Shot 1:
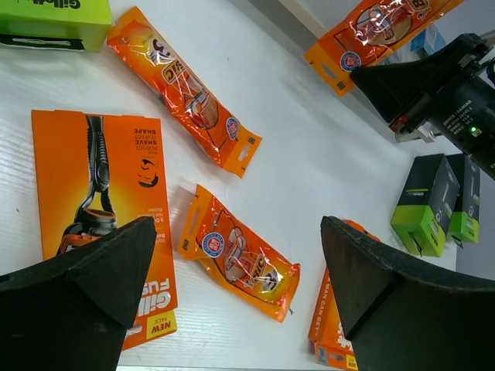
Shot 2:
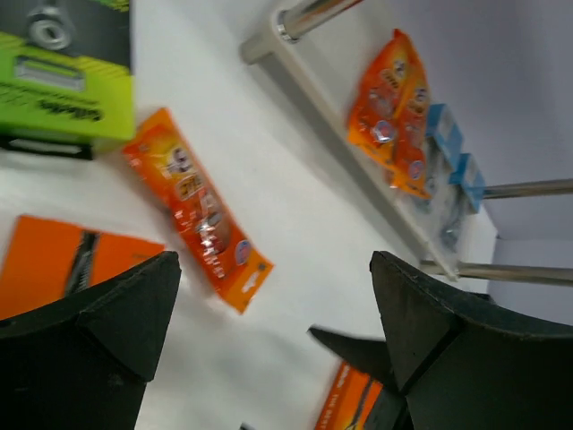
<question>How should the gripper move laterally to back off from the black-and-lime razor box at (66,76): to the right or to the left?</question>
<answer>right</answer>
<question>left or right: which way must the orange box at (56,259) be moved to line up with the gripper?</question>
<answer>right</answer>
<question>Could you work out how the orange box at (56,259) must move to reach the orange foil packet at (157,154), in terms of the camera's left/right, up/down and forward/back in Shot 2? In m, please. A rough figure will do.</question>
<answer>right: 0.05 meters, then up: 0.08 meters, then forward: 0.04 meters</answer>
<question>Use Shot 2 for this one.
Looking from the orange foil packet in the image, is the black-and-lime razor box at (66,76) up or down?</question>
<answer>up</answer>
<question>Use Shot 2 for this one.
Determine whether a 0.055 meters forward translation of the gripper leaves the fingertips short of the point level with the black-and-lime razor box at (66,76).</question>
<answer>yes</answer>
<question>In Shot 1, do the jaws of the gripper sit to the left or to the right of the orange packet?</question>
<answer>right</answer>
